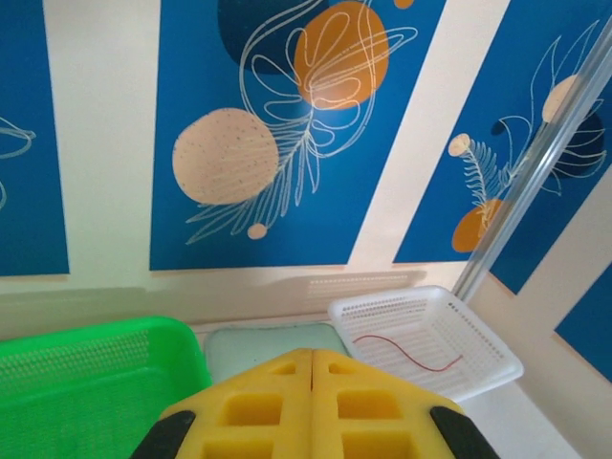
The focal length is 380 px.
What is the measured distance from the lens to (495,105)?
740 mm

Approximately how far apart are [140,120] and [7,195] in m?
0.215

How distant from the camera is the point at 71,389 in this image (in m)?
0.585

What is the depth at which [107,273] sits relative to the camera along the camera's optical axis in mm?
653

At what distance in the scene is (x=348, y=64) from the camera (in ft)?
1.938

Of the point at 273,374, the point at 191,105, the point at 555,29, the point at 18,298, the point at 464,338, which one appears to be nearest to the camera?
the point at 273,374

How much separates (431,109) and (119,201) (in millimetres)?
565

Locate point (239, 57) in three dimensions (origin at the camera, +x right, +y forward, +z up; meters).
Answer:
(-0.095, 0.530, 0.242)

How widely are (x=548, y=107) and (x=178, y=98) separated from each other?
2.457 ft

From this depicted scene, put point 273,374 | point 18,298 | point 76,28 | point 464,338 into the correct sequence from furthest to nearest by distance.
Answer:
point 464,338
point 18,298
point 76,28
point 273,374

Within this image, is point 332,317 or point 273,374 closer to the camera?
point 273,374

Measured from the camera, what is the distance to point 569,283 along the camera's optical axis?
2.658ft

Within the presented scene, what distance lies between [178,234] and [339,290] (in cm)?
41.0

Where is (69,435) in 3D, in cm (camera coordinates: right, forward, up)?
(-34.1, 53.5, -29.7)

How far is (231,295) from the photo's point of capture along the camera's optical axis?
30.84 inches

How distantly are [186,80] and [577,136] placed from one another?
0.798 meters

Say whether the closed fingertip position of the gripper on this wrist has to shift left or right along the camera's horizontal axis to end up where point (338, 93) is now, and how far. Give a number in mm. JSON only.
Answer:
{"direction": "right", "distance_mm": 51}

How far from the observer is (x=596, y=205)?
2.520ft

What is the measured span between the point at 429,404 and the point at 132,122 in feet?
1.857

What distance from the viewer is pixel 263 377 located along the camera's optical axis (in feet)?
0.250

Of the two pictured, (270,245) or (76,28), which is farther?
(270,245)

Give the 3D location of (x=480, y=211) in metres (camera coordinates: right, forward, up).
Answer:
(0.423, 0.912, 0.042)

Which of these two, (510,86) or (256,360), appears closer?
(256,360)

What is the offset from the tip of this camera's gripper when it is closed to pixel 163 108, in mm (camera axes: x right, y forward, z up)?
(-205, 440, 206)

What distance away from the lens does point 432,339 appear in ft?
2.915

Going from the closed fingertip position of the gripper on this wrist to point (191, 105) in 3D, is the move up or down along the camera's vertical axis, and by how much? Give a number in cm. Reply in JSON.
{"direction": "up", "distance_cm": 21.4}

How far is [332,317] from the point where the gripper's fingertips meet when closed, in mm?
656
